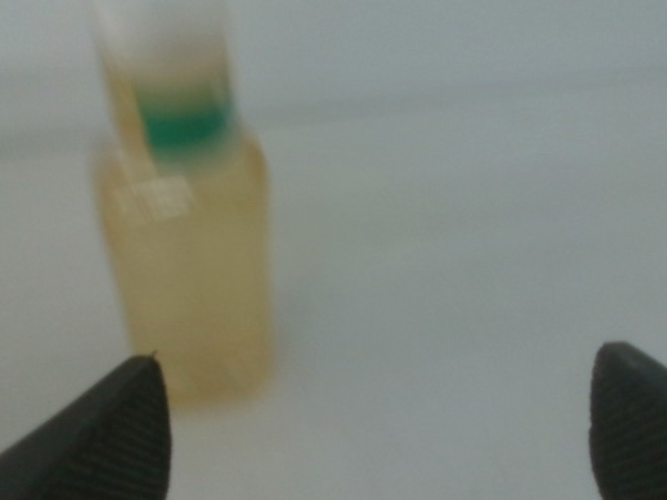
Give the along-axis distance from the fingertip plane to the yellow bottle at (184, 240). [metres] 0.127 metres
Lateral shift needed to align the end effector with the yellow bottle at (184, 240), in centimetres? left: 6.4 centimetres
